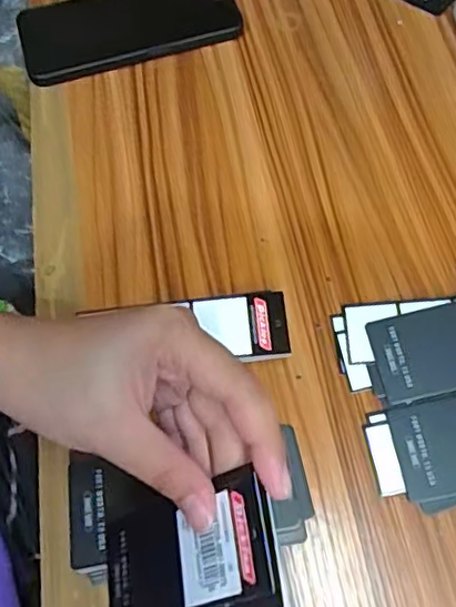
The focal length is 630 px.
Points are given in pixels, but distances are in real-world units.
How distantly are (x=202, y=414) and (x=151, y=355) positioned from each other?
0.032 meters

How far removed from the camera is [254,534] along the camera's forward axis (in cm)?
23.5

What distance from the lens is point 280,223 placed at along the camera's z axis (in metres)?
0.421

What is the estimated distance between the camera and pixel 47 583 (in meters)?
0.348

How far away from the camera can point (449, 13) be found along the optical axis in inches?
19.45

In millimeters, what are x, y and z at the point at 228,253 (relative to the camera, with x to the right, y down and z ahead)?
(1, -35, 415)

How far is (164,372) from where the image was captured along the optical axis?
9.69 inches

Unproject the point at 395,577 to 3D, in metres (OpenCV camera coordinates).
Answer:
(0.086, 0.136, 0.336)

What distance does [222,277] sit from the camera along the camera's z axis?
0.412 metres

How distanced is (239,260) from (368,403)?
121mm

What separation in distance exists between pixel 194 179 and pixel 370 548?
0.251 m

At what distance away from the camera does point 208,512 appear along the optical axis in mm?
246

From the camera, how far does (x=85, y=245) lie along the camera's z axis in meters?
0.420

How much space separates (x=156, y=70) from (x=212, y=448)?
0.328 metres

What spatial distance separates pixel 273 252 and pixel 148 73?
0.594 feet

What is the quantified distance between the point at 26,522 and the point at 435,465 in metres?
0.260

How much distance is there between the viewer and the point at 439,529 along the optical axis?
342 mm

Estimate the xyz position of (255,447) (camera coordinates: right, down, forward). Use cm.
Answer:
(1.0, 4.9, 23.0)
